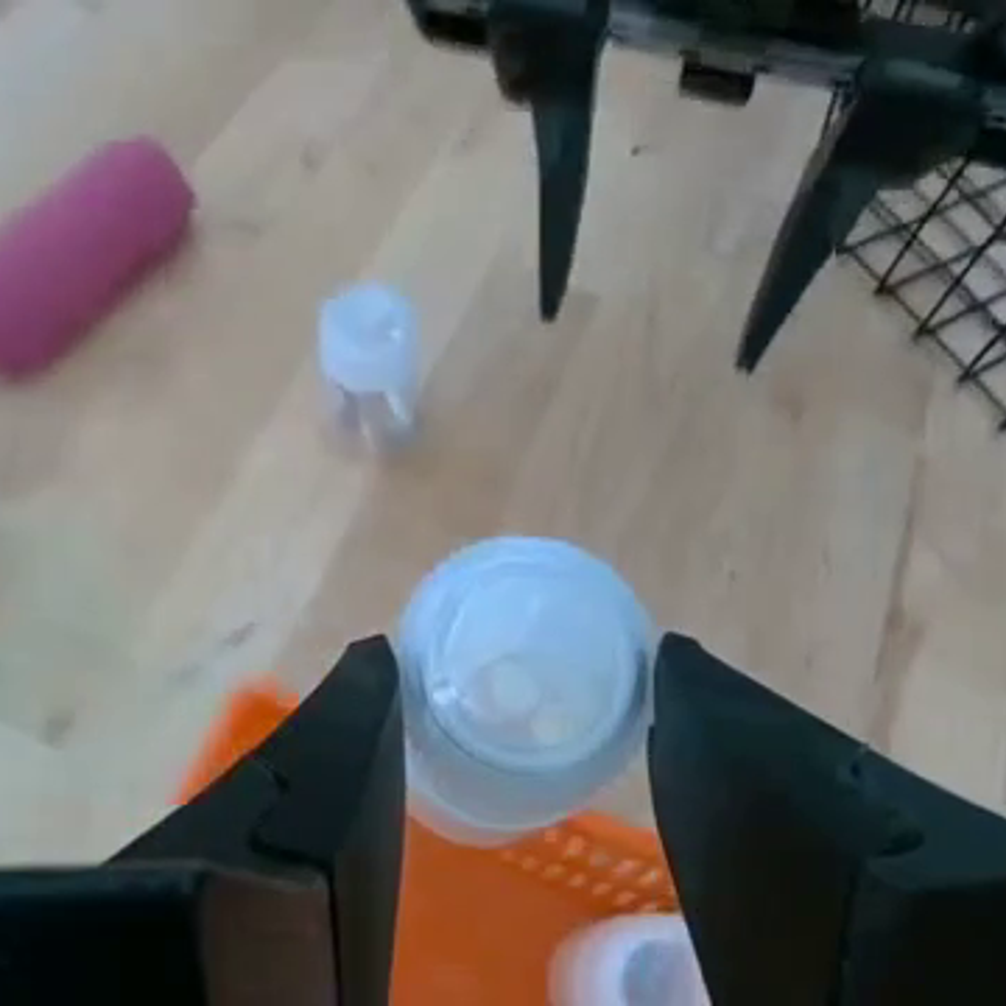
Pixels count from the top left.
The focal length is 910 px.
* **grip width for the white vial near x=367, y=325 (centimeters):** 3.1
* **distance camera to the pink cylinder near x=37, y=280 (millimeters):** 327
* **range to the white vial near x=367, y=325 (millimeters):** 292
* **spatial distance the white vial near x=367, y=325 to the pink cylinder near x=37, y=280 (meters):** 0.130
